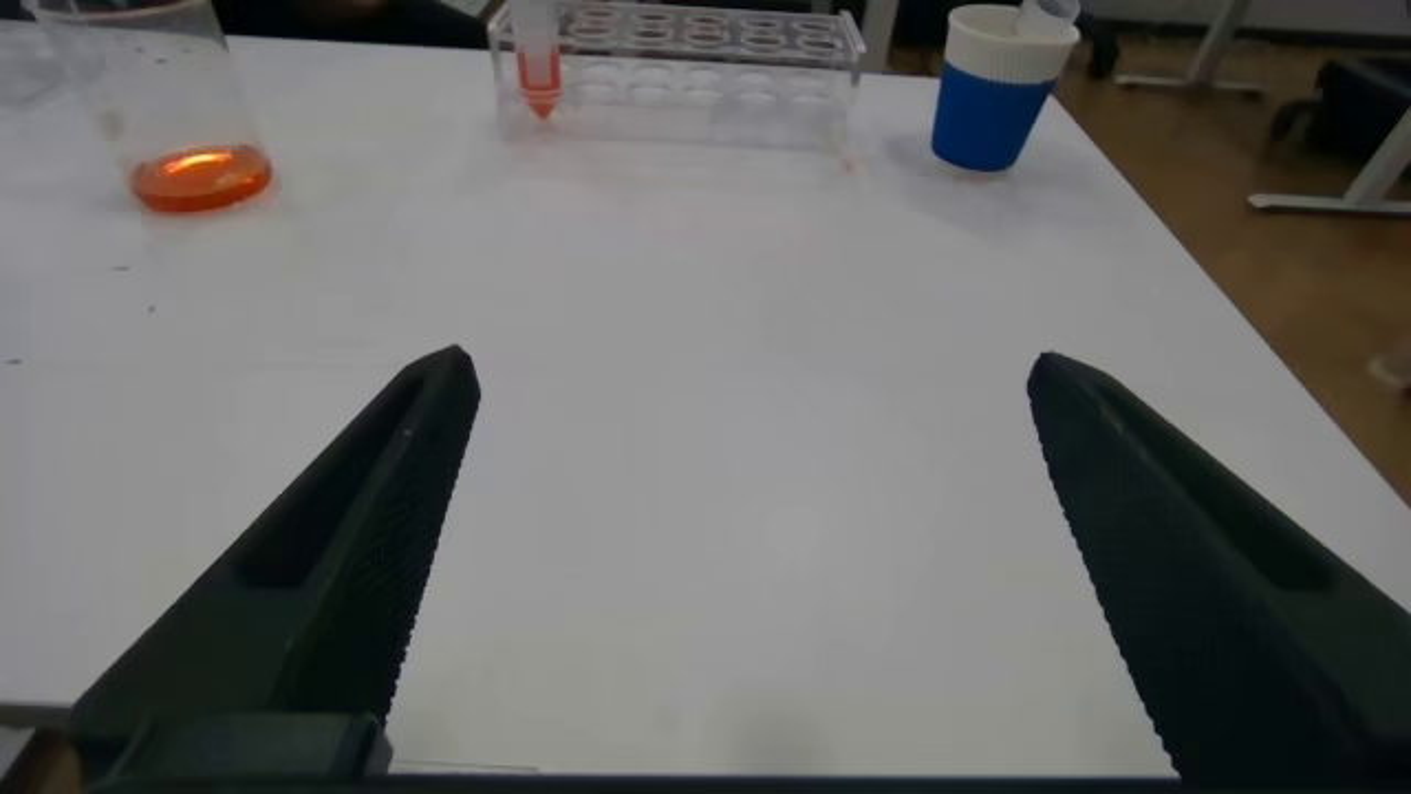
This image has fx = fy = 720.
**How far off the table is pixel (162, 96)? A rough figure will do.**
7 centimeters

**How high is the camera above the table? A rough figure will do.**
23 centimeters

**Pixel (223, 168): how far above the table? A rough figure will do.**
2 centimeters

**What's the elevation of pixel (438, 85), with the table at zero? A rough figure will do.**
0 centimeters

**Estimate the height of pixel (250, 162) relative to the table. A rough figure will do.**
2 centimeters

